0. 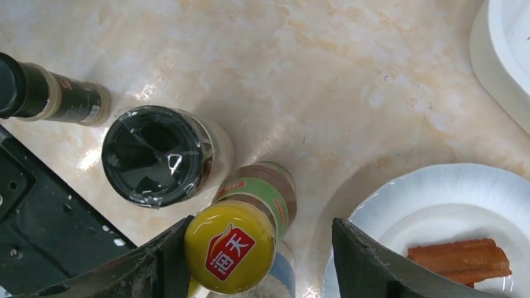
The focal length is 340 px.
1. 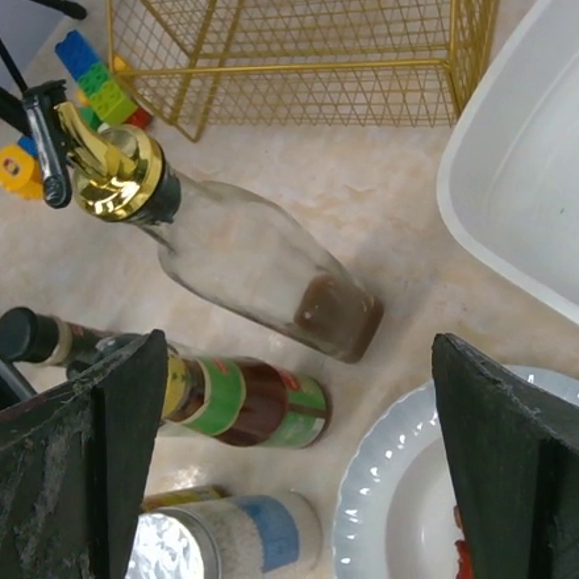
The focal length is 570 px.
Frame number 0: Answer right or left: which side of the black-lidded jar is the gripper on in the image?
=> Right.
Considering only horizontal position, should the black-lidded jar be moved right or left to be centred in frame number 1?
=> Right.
